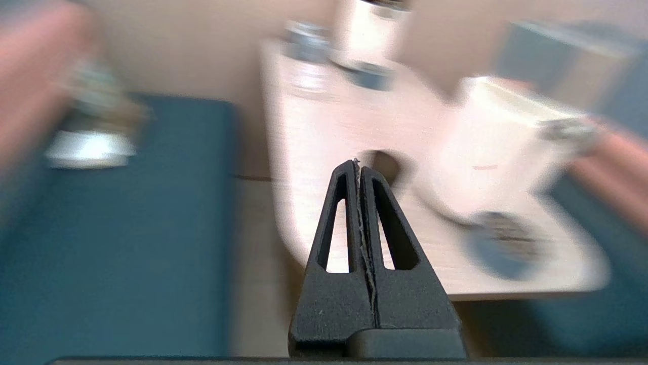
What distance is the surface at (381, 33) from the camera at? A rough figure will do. Around 111 centimeters.
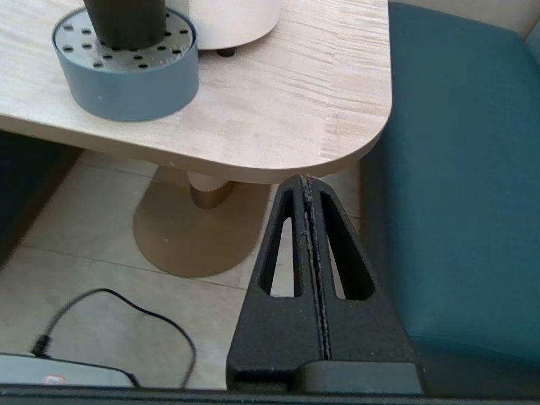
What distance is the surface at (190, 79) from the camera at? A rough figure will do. Around 33 centimeters.
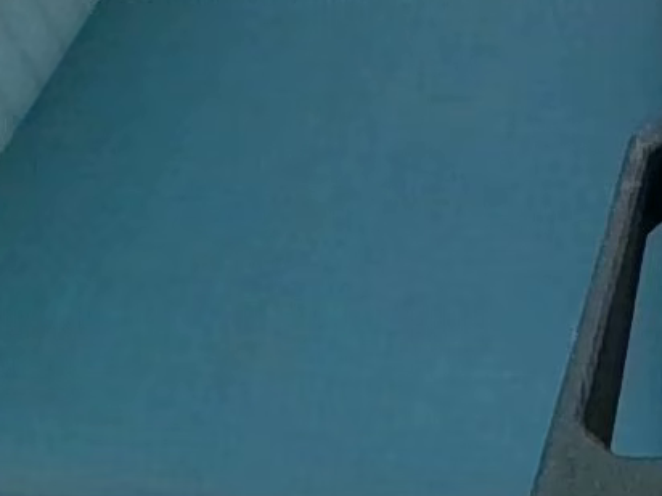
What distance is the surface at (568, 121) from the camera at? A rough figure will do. Around 70 centimeters.
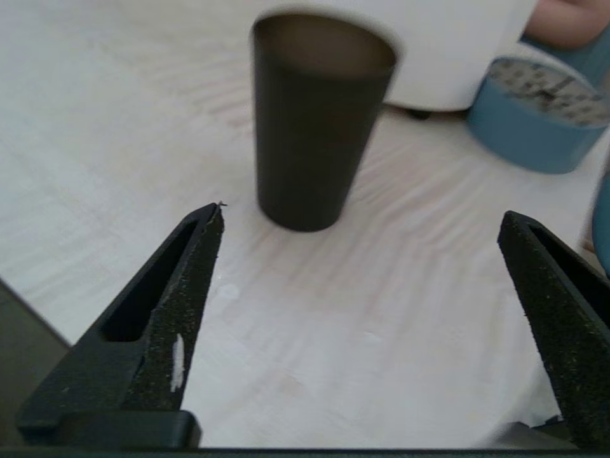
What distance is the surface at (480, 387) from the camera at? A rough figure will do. Around 22 centimeters.
